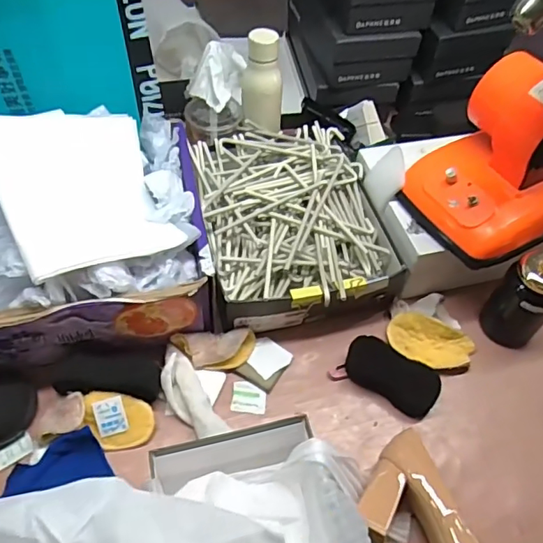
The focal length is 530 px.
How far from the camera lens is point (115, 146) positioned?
2.416 ft

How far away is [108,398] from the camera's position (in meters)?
0.646

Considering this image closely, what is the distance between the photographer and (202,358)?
70.3 centimetres

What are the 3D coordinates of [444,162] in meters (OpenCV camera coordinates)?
(0.239, -0.150, 0.737)

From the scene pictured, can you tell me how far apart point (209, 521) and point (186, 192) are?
0.427 m

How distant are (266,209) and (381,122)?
0.367m

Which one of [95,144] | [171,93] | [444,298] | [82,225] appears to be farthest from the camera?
[171,93]

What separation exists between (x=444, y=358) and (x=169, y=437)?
0.388 meters

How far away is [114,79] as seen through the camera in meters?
0.713

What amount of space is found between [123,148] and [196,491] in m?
0.457

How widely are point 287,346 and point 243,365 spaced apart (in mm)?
70

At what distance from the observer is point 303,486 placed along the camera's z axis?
59.9 centimetres

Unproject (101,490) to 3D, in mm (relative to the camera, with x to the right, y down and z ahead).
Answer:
(-138, 178, 433)

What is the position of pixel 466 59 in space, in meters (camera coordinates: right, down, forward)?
(0.345, -0.375, 0.944)

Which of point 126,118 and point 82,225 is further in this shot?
point 126,118

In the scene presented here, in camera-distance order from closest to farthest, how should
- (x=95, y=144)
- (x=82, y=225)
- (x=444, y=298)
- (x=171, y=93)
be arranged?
(x=82, y=225), (x=95, y=144), (x=444, y=298), (x=171, y=93)

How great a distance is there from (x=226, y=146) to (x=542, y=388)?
0.593 metres

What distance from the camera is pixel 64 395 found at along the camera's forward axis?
668 millimetres

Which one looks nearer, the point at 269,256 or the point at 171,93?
the point at 269,256

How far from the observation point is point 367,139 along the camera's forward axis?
0.971m

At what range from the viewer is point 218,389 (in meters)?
0.702

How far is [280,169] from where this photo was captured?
31.56 inches

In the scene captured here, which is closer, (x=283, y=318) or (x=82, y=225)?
(x=82, y=225)
